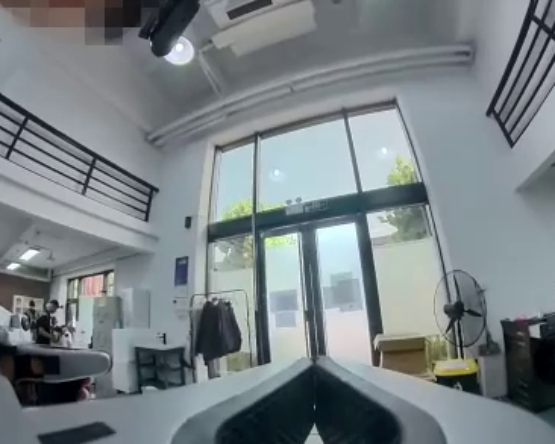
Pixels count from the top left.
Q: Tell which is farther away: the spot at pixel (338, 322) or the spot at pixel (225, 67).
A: The spot at pixel (225, 67).
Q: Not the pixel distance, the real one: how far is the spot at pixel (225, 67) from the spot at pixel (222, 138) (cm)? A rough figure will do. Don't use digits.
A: One hundred thirty-nine centimetres.
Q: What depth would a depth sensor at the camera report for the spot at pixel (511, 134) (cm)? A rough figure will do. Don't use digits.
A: Two hundred seven centimetres.
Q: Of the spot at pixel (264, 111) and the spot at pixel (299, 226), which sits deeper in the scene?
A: The spot at pixel (264, 111).
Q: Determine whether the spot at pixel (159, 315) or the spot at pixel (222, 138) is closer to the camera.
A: The spot at pixel (159, 315).
